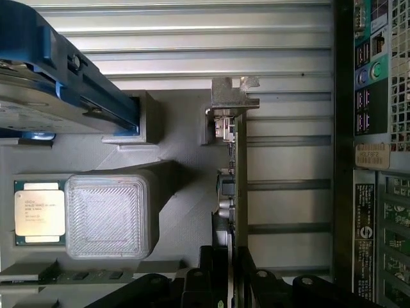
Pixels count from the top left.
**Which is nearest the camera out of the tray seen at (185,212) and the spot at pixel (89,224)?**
spot at pixel (89,224)

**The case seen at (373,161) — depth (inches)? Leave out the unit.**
7.2

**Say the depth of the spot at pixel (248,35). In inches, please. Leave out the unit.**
8.7

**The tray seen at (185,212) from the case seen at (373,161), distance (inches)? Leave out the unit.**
5.9

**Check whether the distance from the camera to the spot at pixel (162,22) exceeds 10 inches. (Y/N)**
N

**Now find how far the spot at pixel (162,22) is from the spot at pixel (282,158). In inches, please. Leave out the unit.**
6.3

